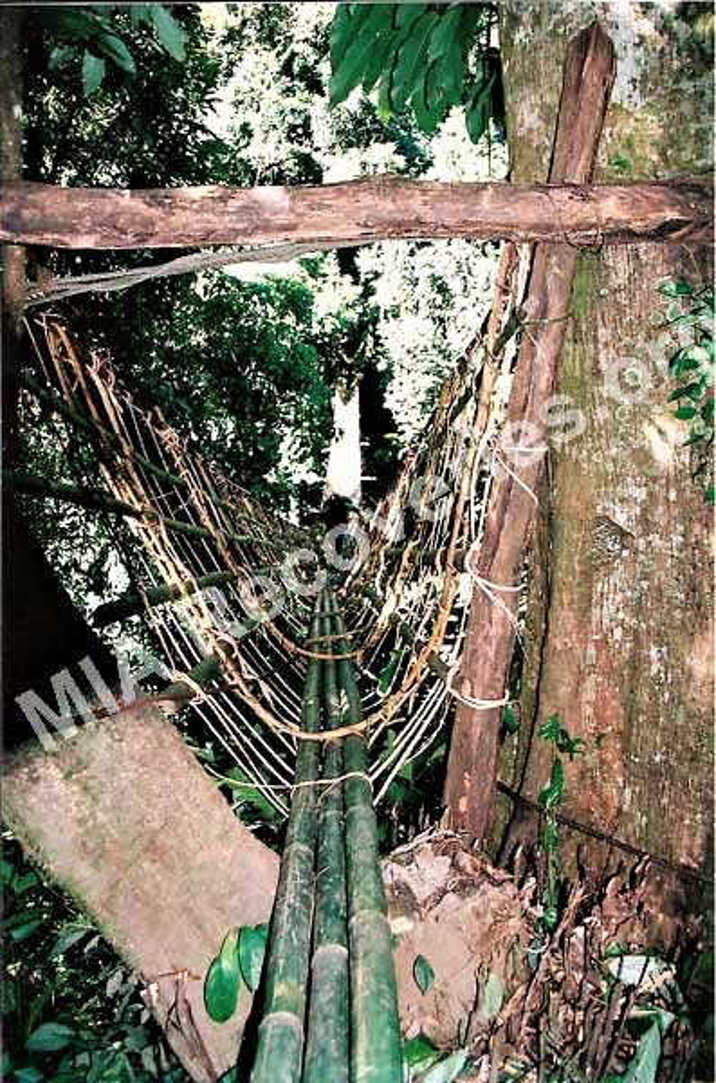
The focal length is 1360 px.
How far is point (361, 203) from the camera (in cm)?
328.9
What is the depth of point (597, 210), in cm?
342.9
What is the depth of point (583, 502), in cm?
398.2
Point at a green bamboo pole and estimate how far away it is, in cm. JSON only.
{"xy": [291, 910], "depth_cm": 329.7}
